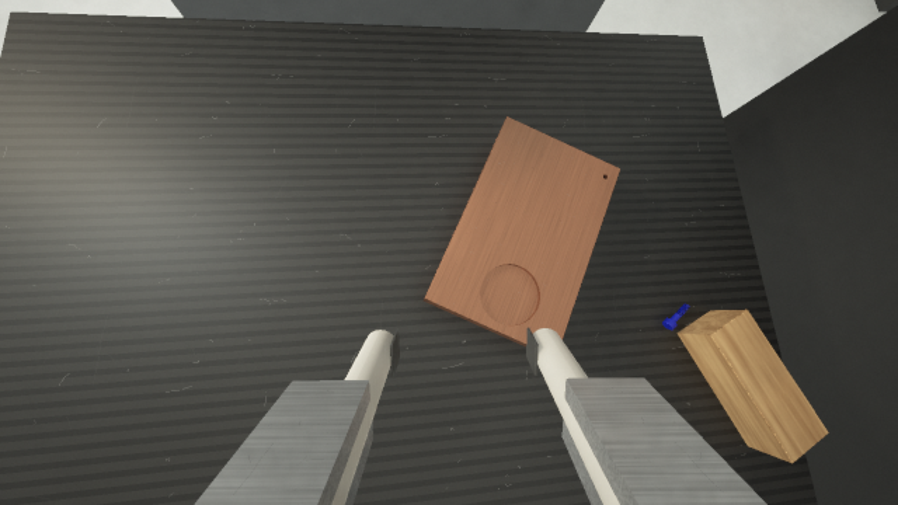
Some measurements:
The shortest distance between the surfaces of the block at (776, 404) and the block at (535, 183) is 5.1 inches.
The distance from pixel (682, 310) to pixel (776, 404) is 4.1 inches.
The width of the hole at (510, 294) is 2.1 inches.
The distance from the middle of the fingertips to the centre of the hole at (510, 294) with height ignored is 2.7 inches.
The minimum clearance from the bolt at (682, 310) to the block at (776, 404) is 0.3 inches.
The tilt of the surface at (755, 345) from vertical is 90°.
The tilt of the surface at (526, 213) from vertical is 90°.
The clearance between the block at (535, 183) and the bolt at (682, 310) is 4.3 inches.
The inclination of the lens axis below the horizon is 77°.
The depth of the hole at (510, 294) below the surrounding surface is 0.2 inches.
